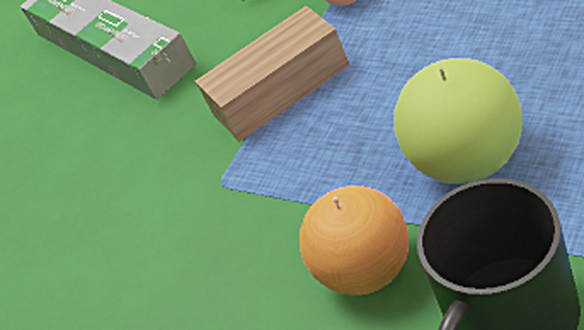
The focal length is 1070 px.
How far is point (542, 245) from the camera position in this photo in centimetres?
64.1

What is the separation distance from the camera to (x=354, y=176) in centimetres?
76.0

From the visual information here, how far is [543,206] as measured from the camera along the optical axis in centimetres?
60.0

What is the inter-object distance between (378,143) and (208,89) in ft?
0.456

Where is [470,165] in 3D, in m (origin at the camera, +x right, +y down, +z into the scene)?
(0.113, 0.000, 0.681)

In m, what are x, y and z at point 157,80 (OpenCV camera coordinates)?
(-0.111, -0.070, 0.882)

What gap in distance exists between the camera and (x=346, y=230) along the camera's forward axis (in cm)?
65.0

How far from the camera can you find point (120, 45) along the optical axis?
0.895m

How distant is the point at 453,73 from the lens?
26.93 inches

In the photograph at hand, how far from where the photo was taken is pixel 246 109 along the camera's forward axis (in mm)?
810

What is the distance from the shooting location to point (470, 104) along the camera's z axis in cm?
67.0
